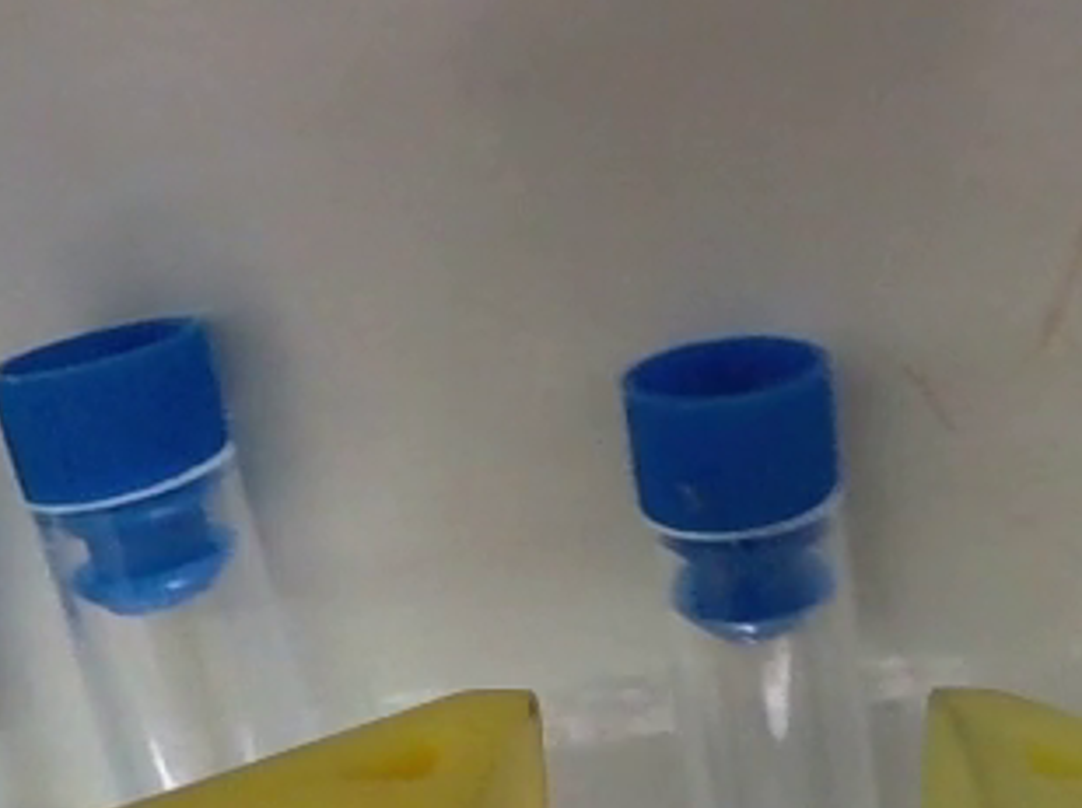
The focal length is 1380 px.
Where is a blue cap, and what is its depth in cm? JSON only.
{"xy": [106, 410], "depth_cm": 9.8}
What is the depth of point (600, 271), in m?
0.107
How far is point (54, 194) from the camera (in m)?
0.107
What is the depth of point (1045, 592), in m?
0.111
